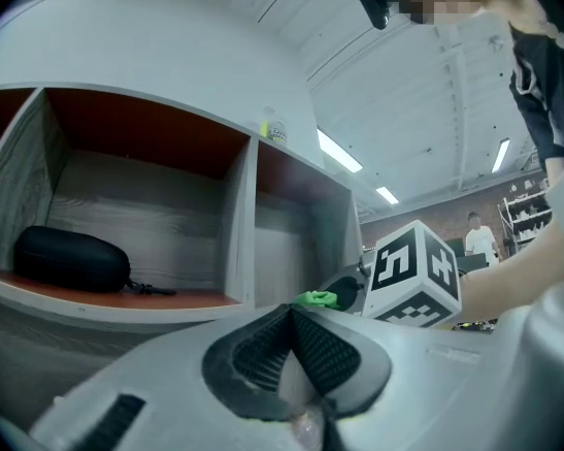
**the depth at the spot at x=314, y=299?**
20.6 cm.

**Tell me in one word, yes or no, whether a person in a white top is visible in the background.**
Yes

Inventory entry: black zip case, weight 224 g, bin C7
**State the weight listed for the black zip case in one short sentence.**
The black zip case is listed at 224 g.

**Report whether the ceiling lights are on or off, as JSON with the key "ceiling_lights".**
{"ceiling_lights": "on"}

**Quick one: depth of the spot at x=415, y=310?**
8.8 cm.

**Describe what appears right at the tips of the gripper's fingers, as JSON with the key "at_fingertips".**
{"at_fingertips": "small bright green object"}

